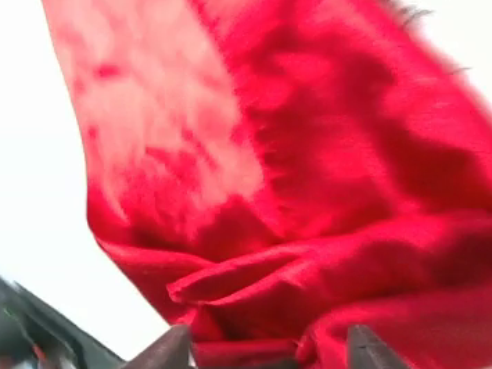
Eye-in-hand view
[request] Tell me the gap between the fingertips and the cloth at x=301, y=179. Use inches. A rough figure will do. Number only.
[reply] 3
